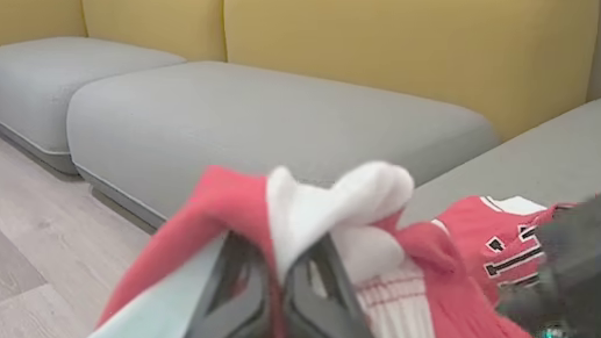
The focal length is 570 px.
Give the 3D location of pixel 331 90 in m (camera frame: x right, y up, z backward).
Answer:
(0.074, 0.193, -1.375)

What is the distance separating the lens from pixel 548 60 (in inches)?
48.32

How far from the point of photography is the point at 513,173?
0.851m

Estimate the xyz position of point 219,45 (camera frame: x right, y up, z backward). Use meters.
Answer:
(-0.293, 0.444, -2.027)

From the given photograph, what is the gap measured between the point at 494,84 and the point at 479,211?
779 millimetres

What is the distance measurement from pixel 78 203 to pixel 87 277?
17.30 inches

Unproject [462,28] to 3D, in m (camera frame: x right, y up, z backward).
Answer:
(0.367, 0.323, -1.295)

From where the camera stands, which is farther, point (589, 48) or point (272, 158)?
point (589, 48)

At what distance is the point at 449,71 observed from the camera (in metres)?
1.345

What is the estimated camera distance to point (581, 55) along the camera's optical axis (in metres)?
1.283

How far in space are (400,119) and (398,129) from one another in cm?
5.6

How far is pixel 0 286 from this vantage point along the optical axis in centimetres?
130.7

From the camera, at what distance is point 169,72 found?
167.4 centimetres

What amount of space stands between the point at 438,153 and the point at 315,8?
729 mm

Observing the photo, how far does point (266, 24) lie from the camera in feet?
5.924

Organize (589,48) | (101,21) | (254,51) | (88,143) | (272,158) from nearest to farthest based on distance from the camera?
1. (272,158)
2. (589,48)
3. (88,143)
4. (254,51)
5. (101,21)

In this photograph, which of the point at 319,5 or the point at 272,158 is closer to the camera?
the point at 272,158

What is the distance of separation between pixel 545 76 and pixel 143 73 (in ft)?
3.633

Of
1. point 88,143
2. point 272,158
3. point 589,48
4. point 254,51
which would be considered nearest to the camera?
point 272,158

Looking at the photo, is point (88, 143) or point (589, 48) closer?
point (589, 48)

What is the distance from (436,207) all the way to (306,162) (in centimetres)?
30.2

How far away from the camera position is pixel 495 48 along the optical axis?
1.245 m

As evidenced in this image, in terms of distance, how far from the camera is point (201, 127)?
1218 millimetres
